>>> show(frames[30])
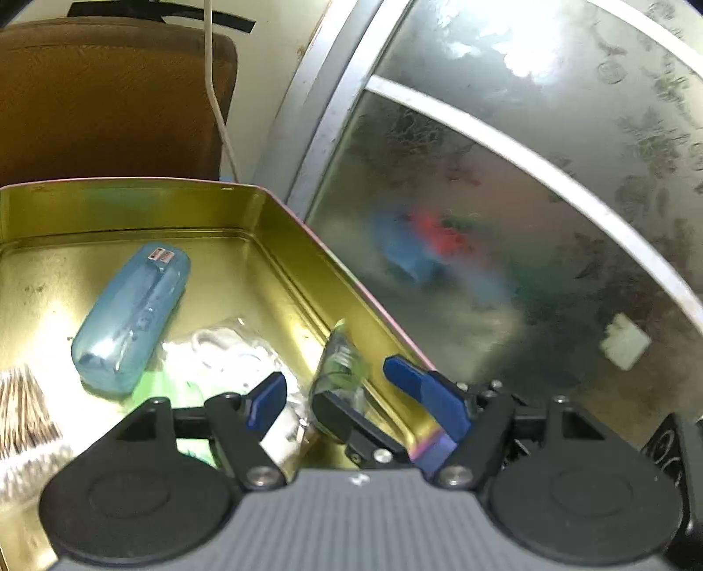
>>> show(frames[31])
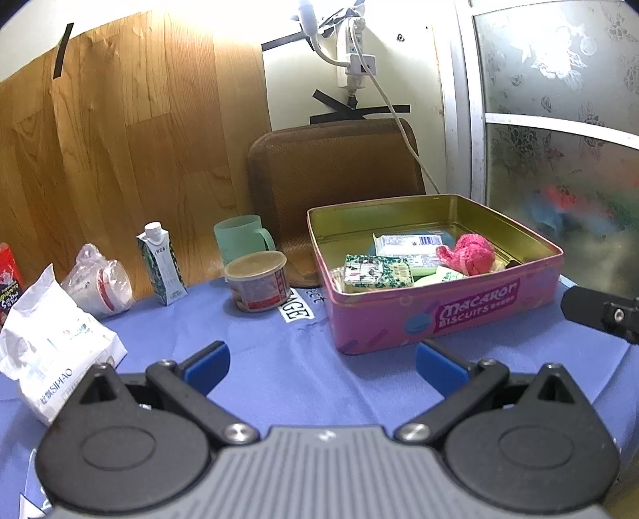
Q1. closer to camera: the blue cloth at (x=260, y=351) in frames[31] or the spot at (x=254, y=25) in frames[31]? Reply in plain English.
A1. Looking at the blue cloth at (x=260, y=351) in frames[31] and the spot at (x=254, y=25) in frames[31], what sits nearer the lens is the blue cloth at (x=260, y=351) in frames[31].

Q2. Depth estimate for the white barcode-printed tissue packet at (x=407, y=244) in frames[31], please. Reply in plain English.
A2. Measured from the camera, the white barcode-printed tissue packet at (x=407, y=244) in frames[31] is 39.4 centimeters away.

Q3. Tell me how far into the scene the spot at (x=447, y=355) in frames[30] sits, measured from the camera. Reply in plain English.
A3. The image puts the spot at (x=447, y=355) in frames[30] at a depth of 44.2 centimeters.

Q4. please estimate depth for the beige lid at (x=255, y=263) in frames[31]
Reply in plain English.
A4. Relative to the camera, the beige lid at (x=255, y=263) in frames[31] sits at a depth of 39.6 centimeters.

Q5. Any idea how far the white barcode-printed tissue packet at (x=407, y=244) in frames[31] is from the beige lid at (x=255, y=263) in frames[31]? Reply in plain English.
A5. The white barcode-printed tissue packet at (x=407, y=244) in frames[31] and the beige lid at (x=255, y=263) in frames[31] are 20.9 centimeters apart.

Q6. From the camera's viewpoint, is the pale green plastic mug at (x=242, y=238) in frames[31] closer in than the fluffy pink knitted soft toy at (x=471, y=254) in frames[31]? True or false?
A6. False.

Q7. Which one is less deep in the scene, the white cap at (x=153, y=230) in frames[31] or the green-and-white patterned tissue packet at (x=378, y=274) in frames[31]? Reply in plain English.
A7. Of the green-and-white patterned tissue packet at (x=378, y=274) in frames[31] and the white cap at (x=153, y=230) in frames[31], the one nearer the lens is the green-and-white patterned tissue packet.

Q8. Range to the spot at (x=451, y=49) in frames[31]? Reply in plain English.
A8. The distance from the camera to the spot at (x=451, y=49) in frames[31] is 49.9 centimeters.

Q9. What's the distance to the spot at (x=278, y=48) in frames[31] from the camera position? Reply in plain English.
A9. The spot at (x=278, y=48) in frames[31] lies at roughly 43.3 centimeters from the camera.

